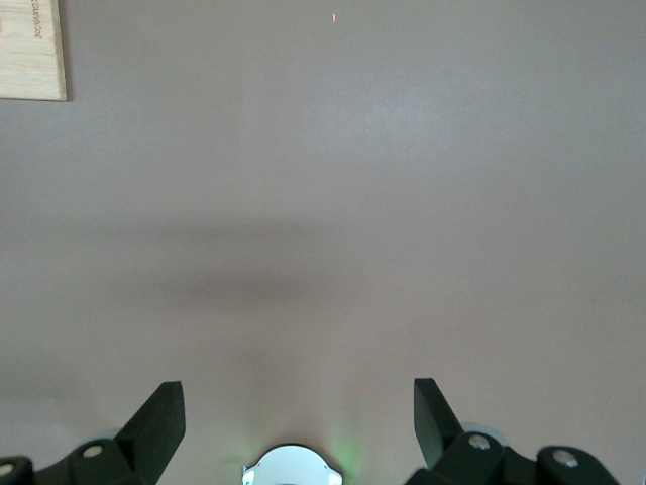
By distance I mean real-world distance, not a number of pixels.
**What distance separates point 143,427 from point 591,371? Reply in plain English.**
Measured in 3D, the distance from point 143,427 to point 591,371 is 798 mm.

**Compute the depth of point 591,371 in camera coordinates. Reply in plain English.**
The distance between the camera and point 591,371 comes out to 689 mm.

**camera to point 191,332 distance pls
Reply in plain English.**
Relative to the camera, point 191,332 sits at a depth of 687 mm.

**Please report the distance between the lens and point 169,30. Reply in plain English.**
From the lens, point 169,30 is about 587 mm away.

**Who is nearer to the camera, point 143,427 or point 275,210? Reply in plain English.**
Of point 143,427 and point 275,210, the one in front from the camera's view is point 143,427.

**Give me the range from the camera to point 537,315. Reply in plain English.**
The z-distance from the camera to point 537,315 is 669 mm.

